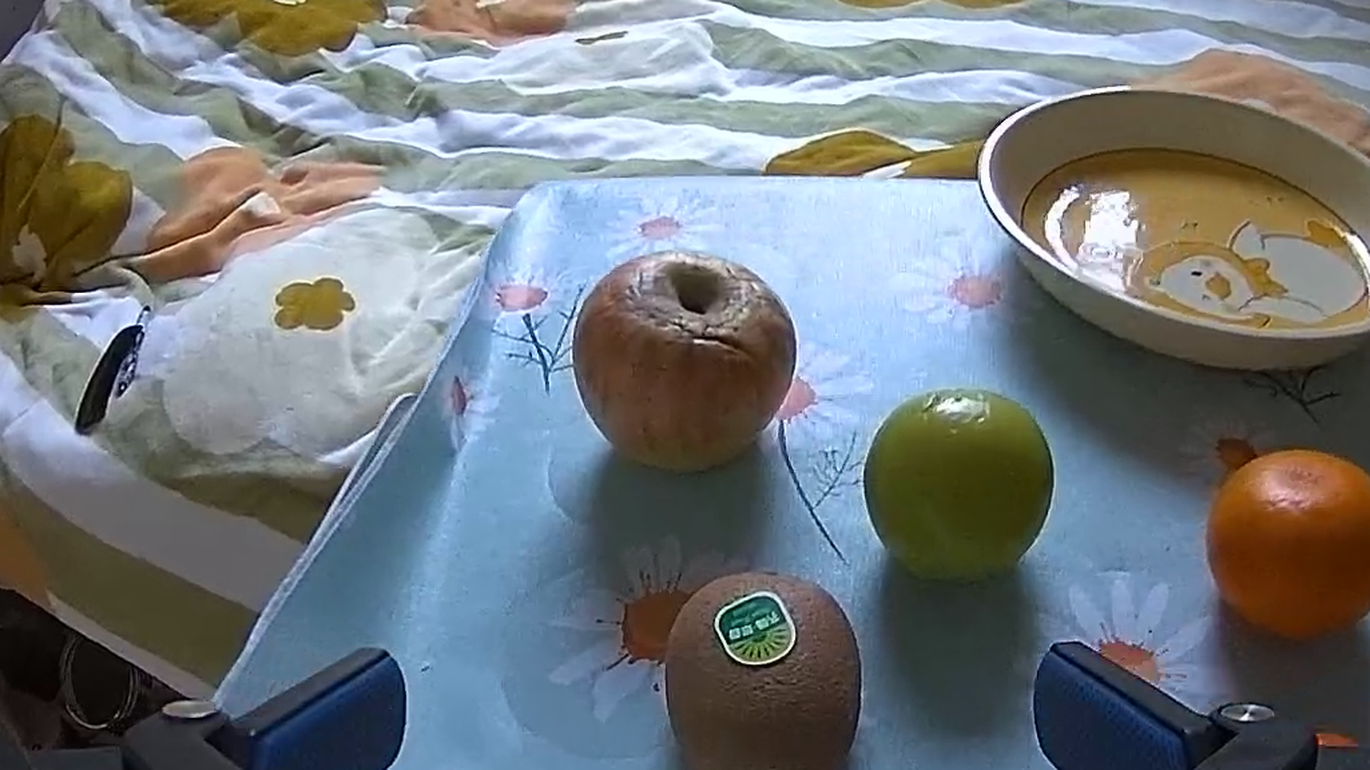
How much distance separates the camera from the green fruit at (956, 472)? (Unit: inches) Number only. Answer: 10.4
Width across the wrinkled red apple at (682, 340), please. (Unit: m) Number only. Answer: 0.069
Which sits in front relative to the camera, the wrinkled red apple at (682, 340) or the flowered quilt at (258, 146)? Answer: wrinkled red apple
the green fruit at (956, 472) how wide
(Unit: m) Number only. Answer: 0.053
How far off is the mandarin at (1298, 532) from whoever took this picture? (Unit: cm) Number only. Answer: 23.6
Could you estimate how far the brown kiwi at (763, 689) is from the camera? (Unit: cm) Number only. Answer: 23.2
